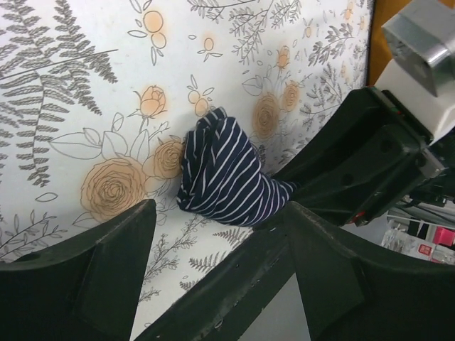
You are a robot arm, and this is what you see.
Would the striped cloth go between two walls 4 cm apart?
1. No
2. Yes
1
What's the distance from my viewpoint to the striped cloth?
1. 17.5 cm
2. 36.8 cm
1
